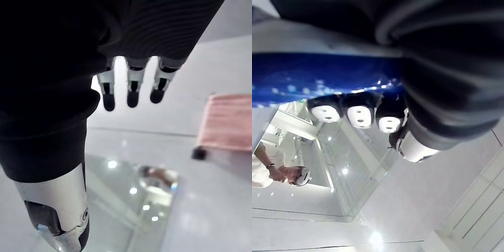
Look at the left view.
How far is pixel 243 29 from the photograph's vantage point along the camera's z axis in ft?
3.522

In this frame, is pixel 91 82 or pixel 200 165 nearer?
pixel 91 82

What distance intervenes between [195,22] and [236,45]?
135.6 cm

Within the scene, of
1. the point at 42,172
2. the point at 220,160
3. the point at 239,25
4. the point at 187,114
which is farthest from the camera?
the point at 239,25

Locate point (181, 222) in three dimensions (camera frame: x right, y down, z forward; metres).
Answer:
(0.213, 0.371, 0.580)

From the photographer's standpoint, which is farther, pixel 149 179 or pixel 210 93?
pixel 210 93

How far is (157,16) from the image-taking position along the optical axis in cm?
8.0

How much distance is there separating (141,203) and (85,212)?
68.7 cm

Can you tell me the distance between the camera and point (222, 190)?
58.3 cm

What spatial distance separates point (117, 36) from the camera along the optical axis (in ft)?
0.258

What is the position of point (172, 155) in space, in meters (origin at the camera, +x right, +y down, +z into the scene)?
(0.239, 0.148, 0.790)

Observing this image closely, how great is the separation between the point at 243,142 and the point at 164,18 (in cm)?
70.5

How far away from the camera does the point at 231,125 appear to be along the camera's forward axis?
2.221 feet

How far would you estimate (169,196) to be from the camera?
0.662 metres

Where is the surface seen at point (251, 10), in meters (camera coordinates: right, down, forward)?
(0.802, -0.742, 0.974)

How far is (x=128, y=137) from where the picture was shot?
101.1cm

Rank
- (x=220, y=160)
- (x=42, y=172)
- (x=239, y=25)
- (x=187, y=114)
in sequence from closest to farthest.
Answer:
(x=42, y=172) → (x=220, y=160) → (x=187, y=114) → (x=239, y=25)

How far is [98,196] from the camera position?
83.4cm

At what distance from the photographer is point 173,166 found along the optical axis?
74.8cm

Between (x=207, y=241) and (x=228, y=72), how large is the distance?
3.067 feet

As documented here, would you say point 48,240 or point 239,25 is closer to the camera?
point 48,240

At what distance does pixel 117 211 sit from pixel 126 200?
0.065 meters

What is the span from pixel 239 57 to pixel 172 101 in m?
0.523
